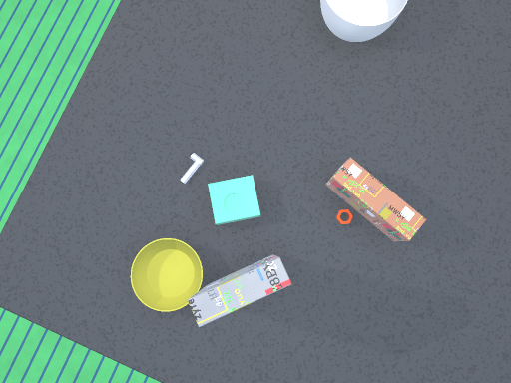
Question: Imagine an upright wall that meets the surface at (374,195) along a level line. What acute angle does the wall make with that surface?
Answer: 90 deg

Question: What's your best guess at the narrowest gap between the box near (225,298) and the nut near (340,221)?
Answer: 10 centimetres

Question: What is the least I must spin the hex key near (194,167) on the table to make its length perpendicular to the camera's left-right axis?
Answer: 40 deg

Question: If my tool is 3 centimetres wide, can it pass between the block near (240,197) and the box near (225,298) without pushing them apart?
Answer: yep

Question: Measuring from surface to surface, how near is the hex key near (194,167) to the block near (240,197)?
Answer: 3 centimetres

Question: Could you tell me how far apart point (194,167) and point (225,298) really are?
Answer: 23 centimetres

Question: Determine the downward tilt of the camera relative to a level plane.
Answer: 82 deg

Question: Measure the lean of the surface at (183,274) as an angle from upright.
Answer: 90 deg

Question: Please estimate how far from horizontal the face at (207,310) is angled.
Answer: 0 deg

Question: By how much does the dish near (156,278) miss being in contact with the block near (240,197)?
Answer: 4 centimetres

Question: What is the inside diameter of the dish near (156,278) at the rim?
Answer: 9 centimetres

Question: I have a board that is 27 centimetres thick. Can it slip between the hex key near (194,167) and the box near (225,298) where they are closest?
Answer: nope

